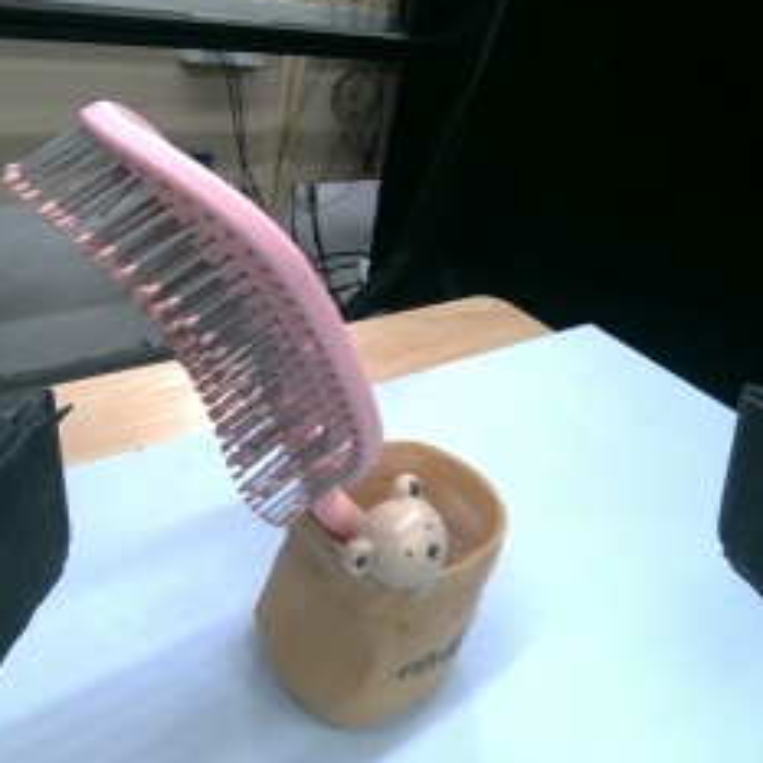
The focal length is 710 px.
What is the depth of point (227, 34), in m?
1.041
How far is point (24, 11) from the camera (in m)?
0.871
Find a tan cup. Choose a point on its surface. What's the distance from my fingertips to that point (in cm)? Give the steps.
Where the fingertips would meet: at (378, 420), depth ≈ 11.4 cm
Tan cup: at (358, 636), depth ≈ 23.6 cm
Ahead = object depth − fingertip depth = 23.6 − 11.4 = 12.2 cm
Right of the fingertips ≈ 0.4 cm
Down from the fingertips ≈ 8.0 cm
Total distance = √(ahead² + right² + down²) = √(12.2² + 0.4² + 8.0²) = 14.6 cm
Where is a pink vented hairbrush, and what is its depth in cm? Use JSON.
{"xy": [214, 270], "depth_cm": 14.6}
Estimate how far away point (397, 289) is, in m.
1.561
